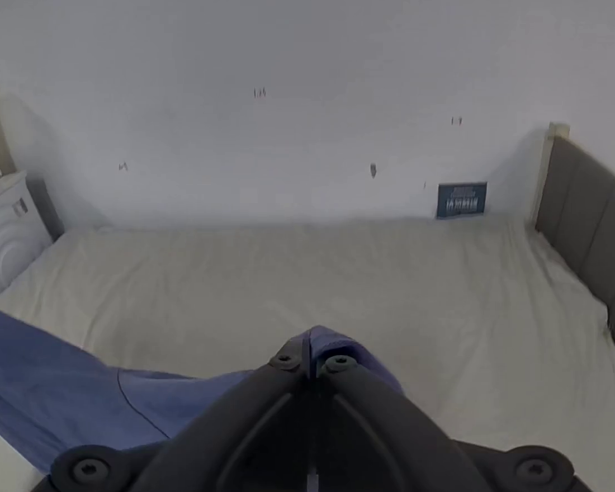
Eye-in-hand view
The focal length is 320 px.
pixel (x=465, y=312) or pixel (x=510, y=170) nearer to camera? Pixel (x=465, y=312)
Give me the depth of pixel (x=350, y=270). 868 millimeters
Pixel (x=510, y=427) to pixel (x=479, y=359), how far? 164 millimeters
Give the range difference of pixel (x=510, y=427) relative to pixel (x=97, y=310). -368 millimeters
